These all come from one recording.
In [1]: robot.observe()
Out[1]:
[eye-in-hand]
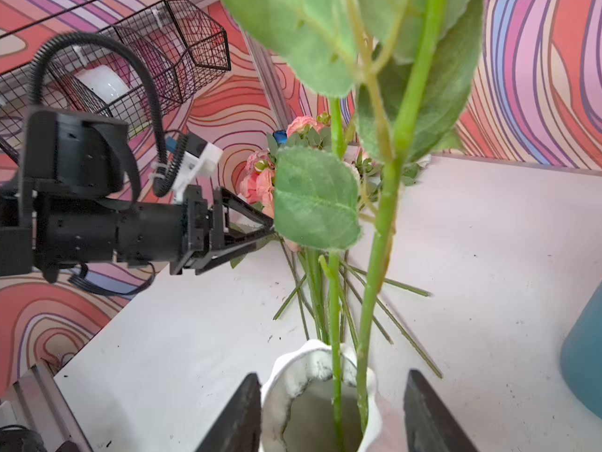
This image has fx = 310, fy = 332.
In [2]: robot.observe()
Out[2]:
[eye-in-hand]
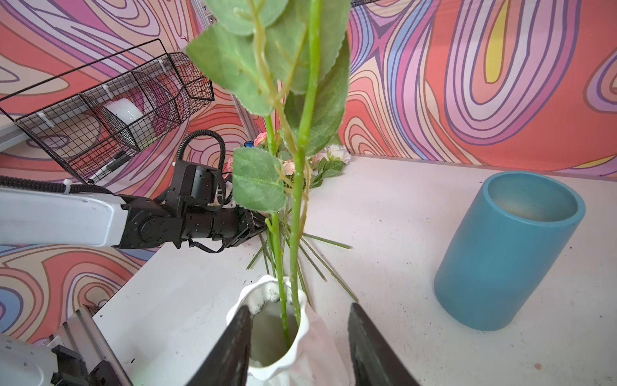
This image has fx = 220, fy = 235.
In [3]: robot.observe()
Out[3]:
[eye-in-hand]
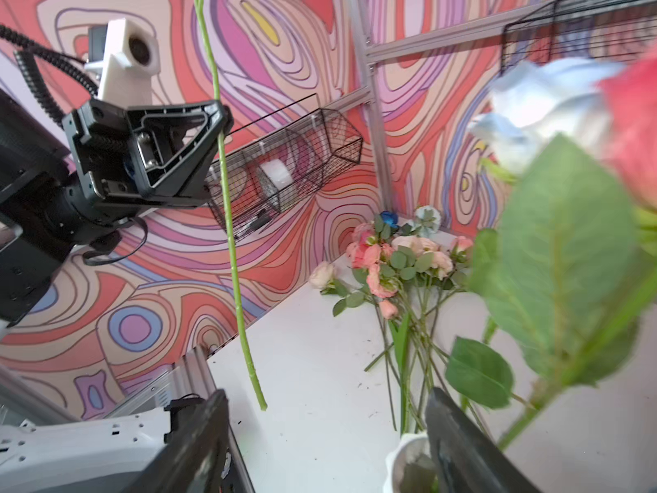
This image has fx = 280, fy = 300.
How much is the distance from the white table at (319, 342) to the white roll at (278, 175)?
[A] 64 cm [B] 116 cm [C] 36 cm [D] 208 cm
[C]
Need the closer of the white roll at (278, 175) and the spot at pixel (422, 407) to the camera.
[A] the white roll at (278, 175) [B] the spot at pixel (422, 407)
[B]
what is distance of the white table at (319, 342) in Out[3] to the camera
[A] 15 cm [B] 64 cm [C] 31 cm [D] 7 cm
[B]
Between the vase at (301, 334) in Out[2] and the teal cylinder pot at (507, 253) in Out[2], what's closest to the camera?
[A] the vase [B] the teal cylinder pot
[A]
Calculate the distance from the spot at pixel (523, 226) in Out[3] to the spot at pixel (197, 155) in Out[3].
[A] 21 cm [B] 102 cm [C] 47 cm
[A]
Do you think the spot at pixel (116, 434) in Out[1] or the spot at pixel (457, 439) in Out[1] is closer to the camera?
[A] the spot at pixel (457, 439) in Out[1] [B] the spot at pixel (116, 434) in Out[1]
[A]
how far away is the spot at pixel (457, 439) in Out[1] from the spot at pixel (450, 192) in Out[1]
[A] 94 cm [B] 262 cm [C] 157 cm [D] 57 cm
[D]
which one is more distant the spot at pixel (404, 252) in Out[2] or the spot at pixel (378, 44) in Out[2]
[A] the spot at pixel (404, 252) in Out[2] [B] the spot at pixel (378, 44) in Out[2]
[B]
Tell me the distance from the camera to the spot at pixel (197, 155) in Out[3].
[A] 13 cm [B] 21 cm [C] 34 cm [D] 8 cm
[B]
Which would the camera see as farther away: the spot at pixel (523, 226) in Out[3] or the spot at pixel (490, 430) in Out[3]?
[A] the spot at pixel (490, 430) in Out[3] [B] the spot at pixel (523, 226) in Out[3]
[A]
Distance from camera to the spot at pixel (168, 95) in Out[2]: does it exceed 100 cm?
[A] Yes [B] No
[B]
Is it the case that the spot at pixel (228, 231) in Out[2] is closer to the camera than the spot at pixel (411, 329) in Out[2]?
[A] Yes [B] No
[B]
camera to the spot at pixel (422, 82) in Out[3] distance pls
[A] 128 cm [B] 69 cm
[B]
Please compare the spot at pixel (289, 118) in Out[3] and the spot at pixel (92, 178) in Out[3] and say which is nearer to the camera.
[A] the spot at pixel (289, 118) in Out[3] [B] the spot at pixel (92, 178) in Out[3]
[B]
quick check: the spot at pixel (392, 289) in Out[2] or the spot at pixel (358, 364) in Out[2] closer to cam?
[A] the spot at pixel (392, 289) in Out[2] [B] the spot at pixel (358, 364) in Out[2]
[B]
